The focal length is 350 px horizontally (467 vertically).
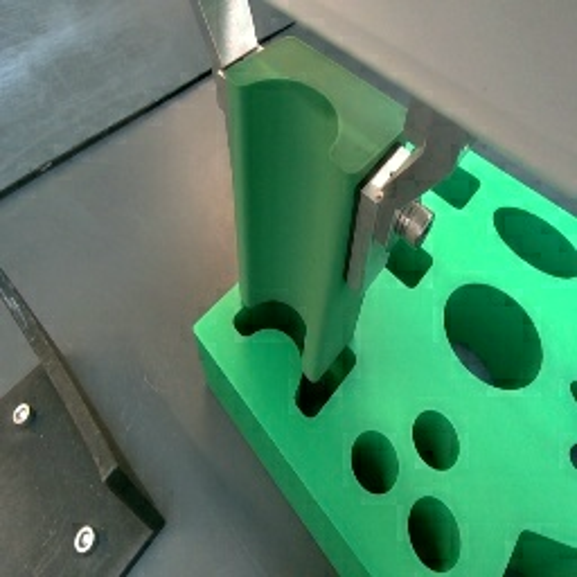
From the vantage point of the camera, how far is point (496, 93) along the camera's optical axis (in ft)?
0.214

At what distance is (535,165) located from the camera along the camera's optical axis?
65 mm

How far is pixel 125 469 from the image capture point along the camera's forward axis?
146 mm

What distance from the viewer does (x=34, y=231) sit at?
0.294 metres

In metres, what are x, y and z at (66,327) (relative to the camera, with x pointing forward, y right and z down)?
(0.249, -0.154, 0.021)

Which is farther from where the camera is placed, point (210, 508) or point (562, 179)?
point (210, 508)

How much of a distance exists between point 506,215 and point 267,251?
18.6 cm

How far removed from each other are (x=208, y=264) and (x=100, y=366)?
0.094 meters

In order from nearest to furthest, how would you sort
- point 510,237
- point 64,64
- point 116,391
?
point 116,391, point 510,237, point 64,64

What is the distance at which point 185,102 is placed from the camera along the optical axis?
388 millimetres

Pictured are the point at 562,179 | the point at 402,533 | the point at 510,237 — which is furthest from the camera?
the point at 510,237

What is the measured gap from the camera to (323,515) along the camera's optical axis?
152mm

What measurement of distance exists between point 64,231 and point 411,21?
306 millimetres

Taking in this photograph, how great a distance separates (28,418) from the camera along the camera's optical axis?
209 millimetres

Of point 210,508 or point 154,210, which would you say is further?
point 154,210

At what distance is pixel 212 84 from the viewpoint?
0.406m

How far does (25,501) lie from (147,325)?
0.101 meters

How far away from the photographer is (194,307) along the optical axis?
0.259 metres

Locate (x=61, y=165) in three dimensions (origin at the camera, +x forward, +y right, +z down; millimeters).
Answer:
(335, -211, -88)

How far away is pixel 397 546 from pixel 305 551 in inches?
2.36

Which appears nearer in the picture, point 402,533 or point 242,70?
point 242,70

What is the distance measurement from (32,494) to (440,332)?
0.768ft

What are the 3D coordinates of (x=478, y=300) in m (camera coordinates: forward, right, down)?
(0.216, 0.122, 0.006)
